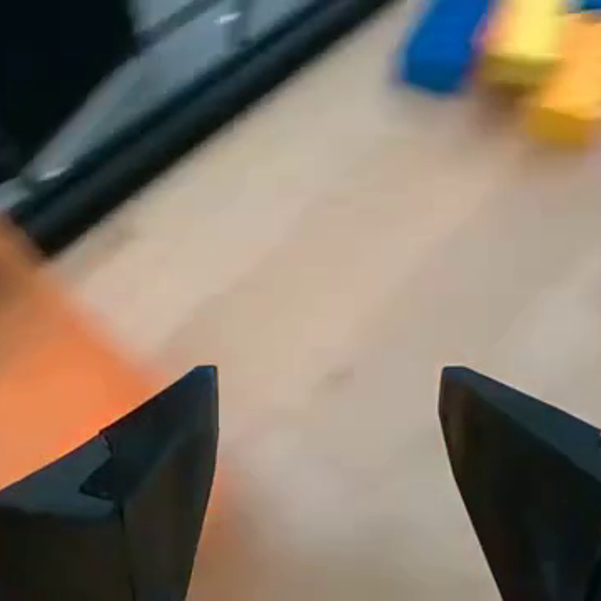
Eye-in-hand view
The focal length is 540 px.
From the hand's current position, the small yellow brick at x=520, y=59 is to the right.
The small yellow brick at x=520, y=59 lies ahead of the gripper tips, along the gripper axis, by 15 cm.
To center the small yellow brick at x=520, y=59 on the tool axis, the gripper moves 9 cm to the right and 8 cm up.
